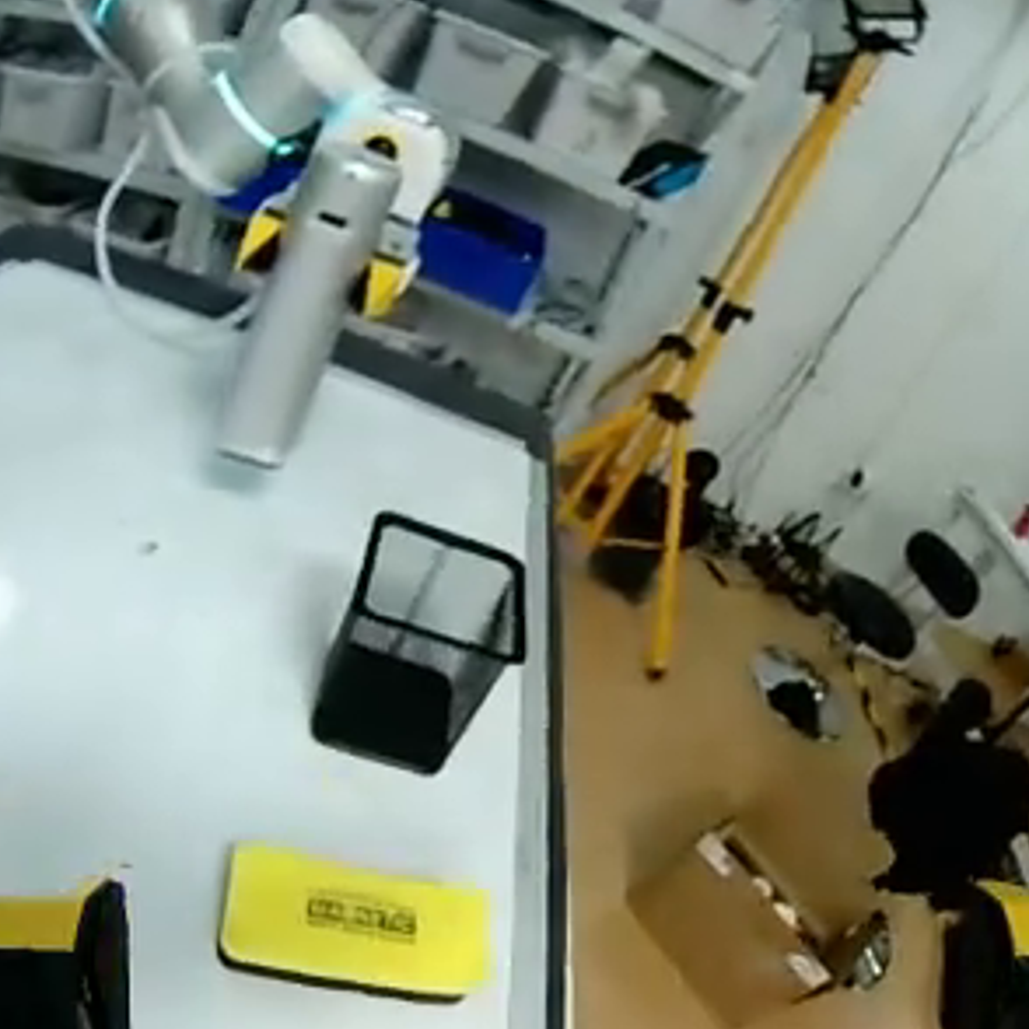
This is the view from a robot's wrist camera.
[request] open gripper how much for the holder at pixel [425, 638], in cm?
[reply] 7.0
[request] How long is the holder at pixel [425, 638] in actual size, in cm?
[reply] 12.1
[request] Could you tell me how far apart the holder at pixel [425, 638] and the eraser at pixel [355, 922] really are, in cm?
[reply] 12.1
